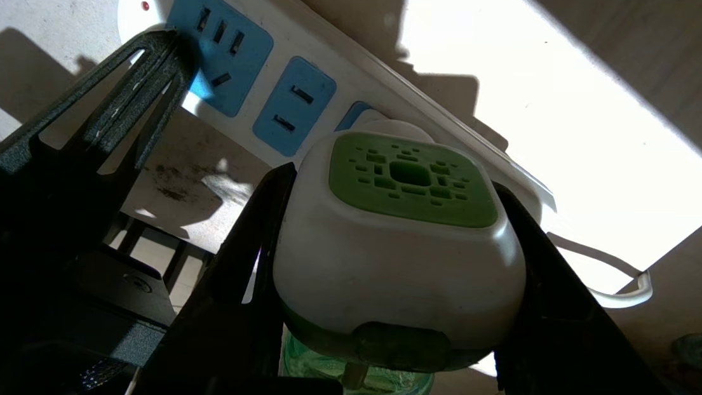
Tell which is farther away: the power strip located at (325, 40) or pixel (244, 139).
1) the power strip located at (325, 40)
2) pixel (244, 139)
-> 2
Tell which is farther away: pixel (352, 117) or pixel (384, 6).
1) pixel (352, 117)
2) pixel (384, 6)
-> 2
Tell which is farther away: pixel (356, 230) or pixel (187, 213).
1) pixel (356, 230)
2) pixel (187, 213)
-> 2
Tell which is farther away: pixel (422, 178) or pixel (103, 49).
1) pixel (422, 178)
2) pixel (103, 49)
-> 2
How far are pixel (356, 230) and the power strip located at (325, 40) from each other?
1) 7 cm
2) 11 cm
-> 1
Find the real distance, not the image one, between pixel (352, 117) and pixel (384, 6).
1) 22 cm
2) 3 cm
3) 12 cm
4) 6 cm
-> 4
